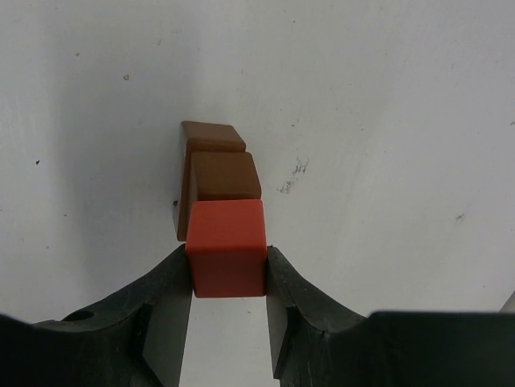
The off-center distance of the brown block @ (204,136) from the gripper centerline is 13 mm to the left.
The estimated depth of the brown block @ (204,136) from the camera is 168 mm.
